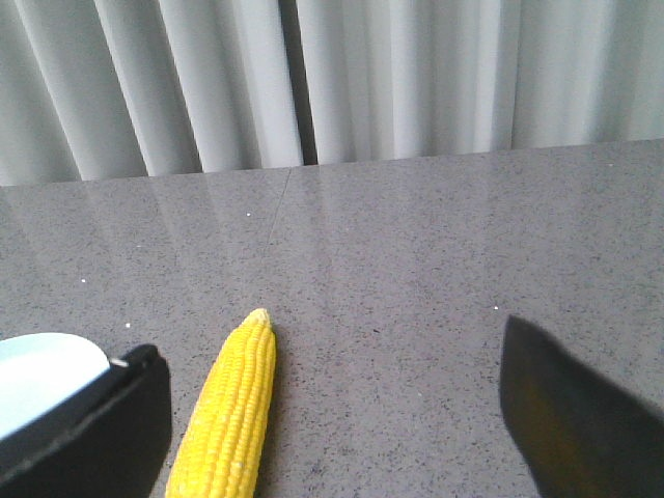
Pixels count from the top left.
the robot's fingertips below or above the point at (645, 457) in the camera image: above
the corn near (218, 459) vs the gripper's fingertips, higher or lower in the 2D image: lower
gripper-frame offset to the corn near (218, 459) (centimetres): left: 6.8, then down: 15.4, then forward: 13.5
